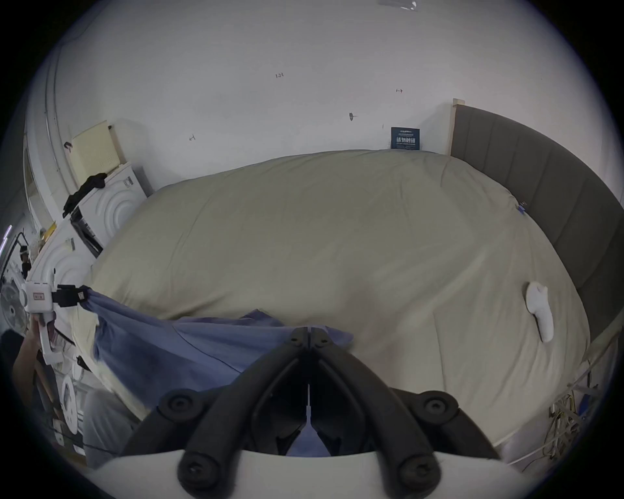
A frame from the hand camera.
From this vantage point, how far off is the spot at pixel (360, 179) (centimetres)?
58.1 centimeters.
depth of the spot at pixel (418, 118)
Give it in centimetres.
74.3 centimeters.
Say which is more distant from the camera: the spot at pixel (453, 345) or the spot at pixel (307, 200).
The spot at pixel (307, 200).
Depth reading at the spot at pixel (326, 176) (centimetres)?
62.8 centimeters.
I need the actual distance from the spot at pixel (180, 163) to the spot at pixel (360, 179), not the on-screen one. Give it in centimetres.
123.1 centimeters.
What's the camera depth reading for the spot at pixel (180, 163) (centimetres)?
99.8 centimeters.
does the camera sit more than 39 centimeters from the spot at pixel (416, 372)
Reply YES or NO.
NO.
